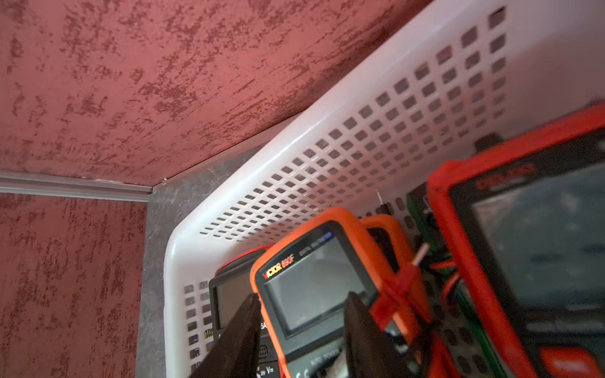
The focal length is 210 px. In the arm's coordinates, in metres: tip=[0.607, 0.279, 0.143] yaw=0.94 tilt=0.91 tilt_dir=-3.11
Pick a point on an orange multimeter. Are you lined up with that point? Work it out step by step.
Orange multimeter: pixel (328, 260)
Where the gripper would land if lowered straight down: (331, 293)
Error right in the image ≈ -0.001 m
Error up in the image ≈ 0.017 m
Image right, in the arm's axes = (cos(yaw), sin(yaw)) = (cos(0.94), sin(0.94)) = (0.590, 0.808)
Image up, in the arm's axes = (-sin(yaw), cos(yaw)) = (-0.808, 0.590)
Move = error right × image right + error up × image up = -0.001 × (0.590, 0.808) + 0.017 × (-0.808, 0.590) = (-0.014, 0.009) m
Target = tip + move = (0.607, 0.279) + (-0.014, 0.009) = (0.593, 0.288) m
Distance to move = √((-0.014)² + 0.009²) = 0.017 m
Lined up (within 0.02 m)? 0.017 < 0.02, so yes
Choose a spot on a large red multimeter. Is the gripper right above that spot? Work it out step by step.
Large red multimeter: pixel (517, 202)
Where the gripper would land if lowered straight down: (331, 293)
Error right in the image ≈ 0.077 m
Error up in the image ≈ 0.040 m
Image right, in the arm's axes = (cos(yaw), sin(yaw)) = (cos(0.94), sin(0.94)) = (0.590, 0.808)
Image up, in the arm's axes = (-sin(yaw), cos(yaw)) = (-0.808, 0.590)
Move = error right × image right + error up × image up = 0.077 × (0.590, 0.808) + 0.040 × (-0.808, 0.590) = (0.013, 0.086) m
Target = tip + move = (0.607, 0.279) + (0.013, 0.086) = (0.620, 0.365) m
Distance to move = √(0.013² + 0.086²) = 0.087 m
Lined up (within 0.02 m)? 0.087 ≥ 0.02, so no
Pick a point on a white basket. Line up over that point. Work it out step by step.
White basket: pixel (395, 121)
Where the gripper would land if lowered straight down: (331, 293)
Error right in the image ≈ 0.035 m
Error up in the image ≈ 0.093 m
Image right, in the arm's axes = (cos(yaw), sin(yaw)) = (cos(0.94), sin(0.94)) = (0.590, 0.808)
Image up, in the arm's axes = (-sin(yaw), cos(yaw)) = (-0.808, 0.590)
Move = error right × image right + error up × image up = 0.035 × (0.590, 0.808) + 0.093 × (-0.808, 0.590) = (-0.054, 0.083) m
Target = tip + move = (0.607, 0.279) + (-0.054, 0.083) = (0.553, 0.362) m
Distance to move = √((-0.054)² + 0.083²) = 0.099 m
Already lined up (within 0.02 m)? 0.099 ≥ 0.02, so no
